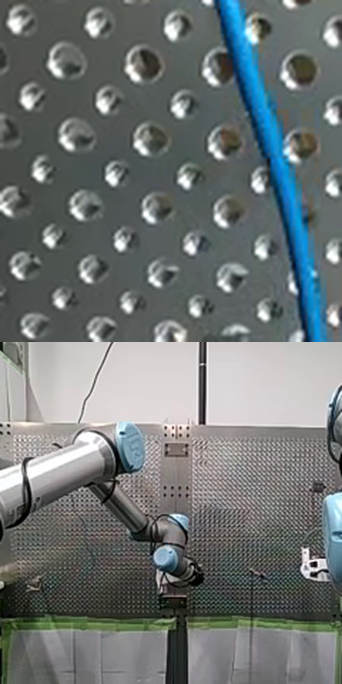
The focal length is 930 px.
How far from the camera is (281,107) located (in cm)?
24.0

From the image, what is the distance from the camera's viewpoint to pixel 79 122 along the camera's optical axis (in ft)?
0.849

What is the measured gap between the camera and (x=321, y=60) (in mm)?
233

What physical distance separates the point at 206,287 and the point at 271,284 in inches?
0.74

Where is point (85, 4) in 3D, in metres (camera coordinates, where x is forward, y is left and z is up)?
(0.244, 0.020, 0.041)

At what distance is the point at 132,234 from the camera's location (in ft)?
0.881

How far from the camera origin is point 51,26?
0.249m

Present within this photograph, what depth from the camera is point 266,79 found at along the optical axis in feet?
0.783

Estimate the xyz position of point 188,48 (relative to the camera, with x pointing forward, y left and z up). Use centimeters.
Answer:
(24.1, -0.5, 3.1)

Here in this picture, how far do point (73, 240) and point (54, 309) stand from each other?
24mm

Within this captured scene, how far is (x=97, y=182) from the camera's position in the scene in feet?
0.860

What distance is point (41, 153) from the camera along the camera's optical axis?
0.864 feet

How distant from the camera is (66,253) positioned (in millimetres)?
273

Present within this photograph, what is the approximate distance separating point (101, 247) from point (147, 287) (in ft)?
0.057

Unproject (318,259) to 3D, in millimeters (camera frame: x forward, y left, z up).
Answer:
(253, -40, -24)

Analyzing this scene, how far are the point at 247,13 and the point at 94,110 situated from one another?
0.160ft
